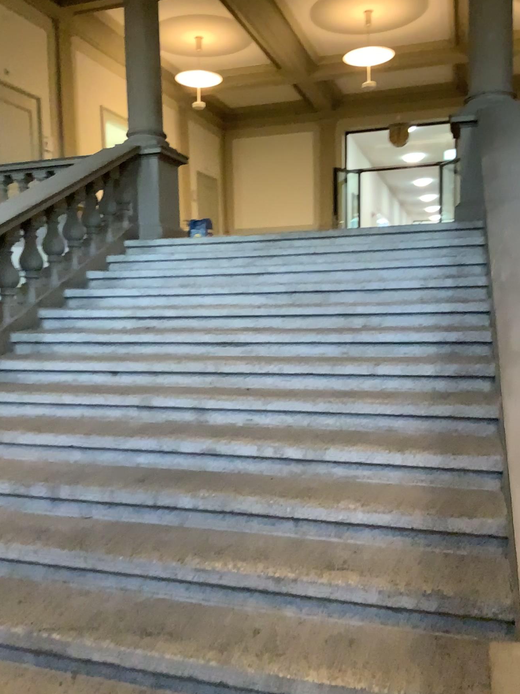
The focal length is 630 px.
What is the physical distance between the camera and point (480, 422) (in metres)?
2.91

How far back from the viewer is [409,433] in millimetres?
2948

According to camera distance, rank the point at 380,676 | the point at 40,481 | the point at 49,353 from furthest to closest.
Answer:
the point at 49,353 > the point at 40,481 > the point at 380,676

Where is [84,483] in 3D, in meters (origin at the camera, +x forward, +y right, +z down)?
(2.97, -0.83, 0.65)

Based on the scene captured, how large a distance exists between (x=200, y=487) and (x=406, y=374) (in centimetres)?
125

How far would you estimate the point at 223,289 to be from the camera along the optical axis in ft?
16.0

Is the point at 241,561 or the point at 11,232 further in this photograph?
the point at 11,232

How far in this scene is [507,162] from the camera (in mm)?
3498

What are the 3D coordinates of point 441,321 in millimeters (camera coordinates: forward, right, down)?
(3867, 1114, -155)

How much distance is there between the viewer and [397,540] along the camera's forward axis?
7.87 feet

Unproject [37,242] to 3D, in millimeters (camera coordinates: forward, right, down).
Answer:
(4809, -1700, -803)

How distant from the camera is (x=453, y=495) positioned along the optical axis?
2558 mm

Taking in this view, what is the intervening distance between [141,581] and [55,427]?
1287 millimetres

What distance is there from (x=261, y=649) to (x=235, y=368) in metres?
1.88

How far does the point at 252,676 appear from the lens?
6.43 ft

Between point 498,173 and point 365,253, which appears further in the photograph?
point 365,253

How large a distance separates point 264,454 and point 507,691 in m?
2.01

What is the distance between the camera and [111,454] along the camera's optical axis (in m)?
3.16

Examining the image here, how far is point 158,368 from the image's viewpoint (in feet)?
12.6

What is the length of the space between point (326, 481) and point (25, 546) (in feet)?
4.25

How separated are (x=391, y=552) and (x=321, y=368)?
137cm

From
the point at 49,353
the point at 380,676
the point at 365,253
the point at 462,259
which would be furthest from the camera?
the point at 365,253
